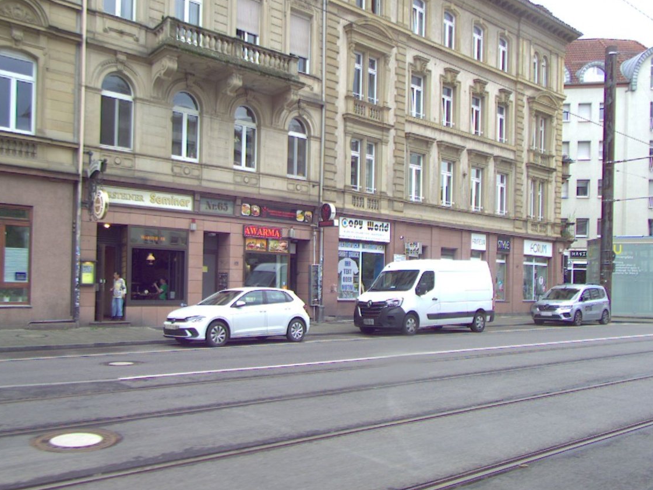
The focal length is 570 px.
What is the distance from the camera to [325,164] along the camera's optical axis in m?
22.8

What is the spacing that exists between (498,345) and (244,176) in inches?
410

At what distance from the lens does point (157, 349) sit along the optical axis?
38.1 ft

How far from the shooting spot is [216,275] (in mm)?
19902

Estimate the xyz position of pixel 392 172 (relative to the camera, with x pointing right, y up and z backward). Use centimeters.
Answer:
(276, 297, -2555)

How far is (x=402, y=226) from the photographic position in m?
25.9

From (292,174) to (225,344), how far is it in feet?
33.3

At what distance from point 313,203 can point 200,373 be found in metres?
14.3

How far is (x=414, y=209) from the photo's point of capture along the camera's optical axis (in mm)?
26691

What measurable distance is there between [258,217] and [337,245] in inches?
165

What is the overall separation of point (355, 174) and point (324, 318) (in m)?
6.29

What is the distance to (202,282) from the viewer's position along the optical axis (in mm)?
20738

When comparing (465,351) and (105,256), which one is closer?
(465,351)

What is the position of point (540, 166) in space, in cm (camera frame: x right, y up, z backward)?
(1176, 412, -3413)

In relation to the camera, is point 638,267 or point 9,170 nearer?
point 9,170

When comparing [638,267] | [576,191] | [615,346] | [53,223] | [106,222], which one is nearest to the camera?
[615,346]

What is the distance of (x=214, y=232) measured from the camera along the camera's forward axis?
2025 centimetres

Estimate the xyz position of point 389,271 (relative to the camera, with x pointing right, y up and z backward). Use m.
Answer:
(2.16, -0.93, -20.74)

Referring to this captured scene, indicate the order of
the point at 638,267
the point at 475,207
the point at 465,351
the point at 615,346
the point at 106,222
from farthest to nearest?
the point at 638,267, the point at 475,207, the point at 106,222, the point at 615,346, the point at 465,351

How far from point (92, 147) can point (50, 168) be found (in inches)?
58.9

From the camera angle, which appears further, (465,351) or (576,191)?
(576,191)

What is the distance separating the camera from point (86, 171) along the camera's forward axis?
1573 cm

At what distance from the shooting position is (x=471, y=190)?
30.6 meters
